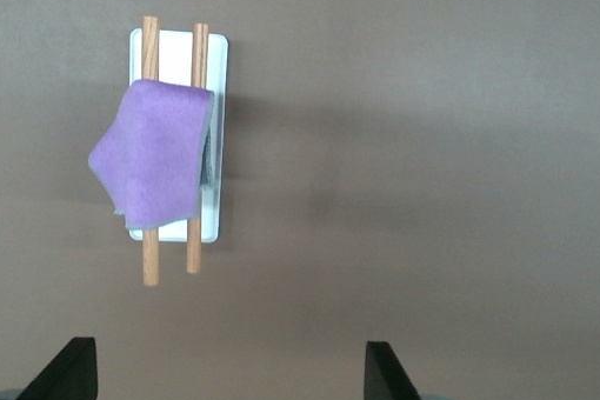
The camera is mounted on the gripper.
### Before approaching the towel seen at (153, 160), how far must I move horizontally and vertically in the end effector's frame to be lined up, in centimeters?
left: 8.3 centimeters, up: 7.1 centimeters

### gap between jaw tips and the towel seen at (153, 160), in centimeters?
26.1 centimeters

